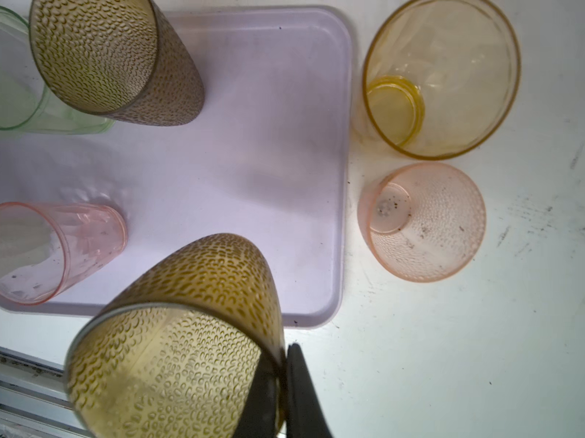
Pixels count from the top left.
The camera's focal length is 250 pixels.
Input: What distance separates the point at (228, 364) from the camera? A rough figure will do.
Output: 12cm
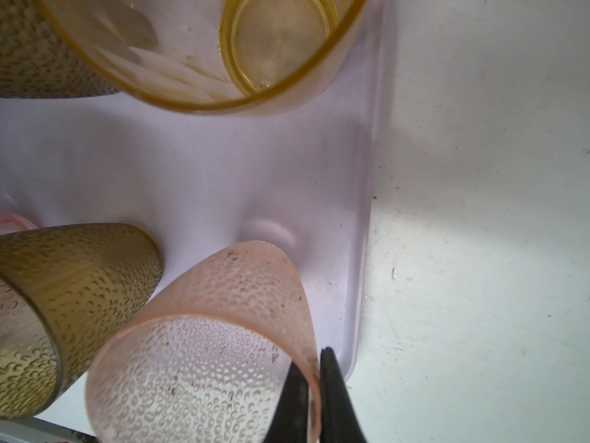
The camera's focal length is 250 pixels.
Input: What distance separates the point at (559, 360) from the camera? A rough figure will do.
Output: 15cm
